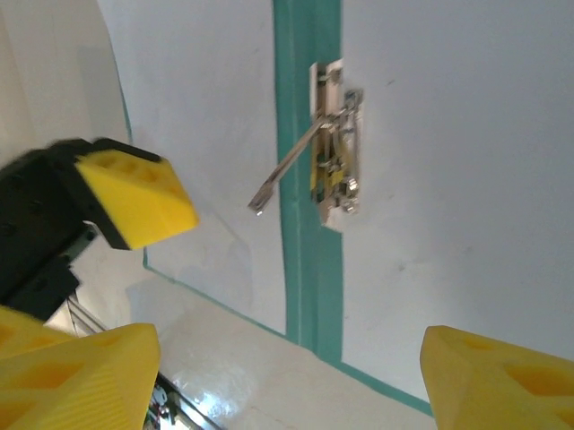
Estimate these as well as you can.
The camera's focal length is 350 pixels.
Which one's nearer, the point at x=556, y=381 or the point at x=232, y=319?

The point at x=556, y=381.

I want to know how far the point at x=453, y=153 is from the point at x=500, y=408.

~12.7 centimetres.

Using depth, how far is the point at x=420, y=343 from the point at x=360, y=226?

~7.6 centimetres.

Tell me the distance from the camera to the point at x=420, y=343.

~20.2 centimetres.

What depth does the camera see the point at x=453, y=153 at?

~16.3 centimetres.

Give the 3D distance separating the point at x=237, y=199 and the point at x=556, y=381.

~23.4 centimetres.

